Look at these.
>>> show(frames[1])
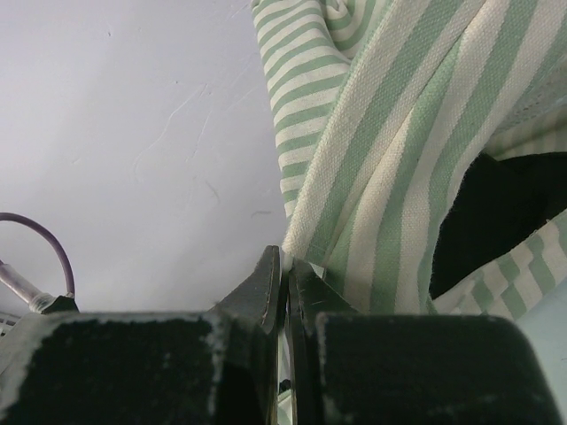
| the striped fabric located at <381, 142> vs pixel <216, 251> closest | the striped fabric located at <381, 142> |
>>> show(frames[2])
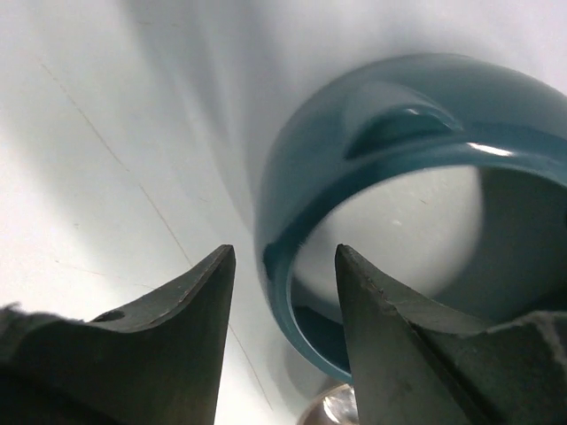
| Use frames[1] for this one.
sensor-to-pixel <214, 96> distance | 20.5in |
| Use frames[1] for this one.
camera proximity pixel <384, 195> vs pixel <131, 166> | pixel <384, 195> |
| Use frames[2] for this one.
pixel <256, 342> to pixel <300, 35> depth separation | 3.0in |
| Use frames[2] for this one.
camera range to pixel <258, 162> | 7.1in |
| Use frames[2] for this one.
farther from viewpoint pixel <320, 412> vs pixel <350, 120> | pixel <320, 412> |
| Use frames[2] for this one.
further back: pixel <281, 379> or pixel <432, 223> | pixel <281, 379> |
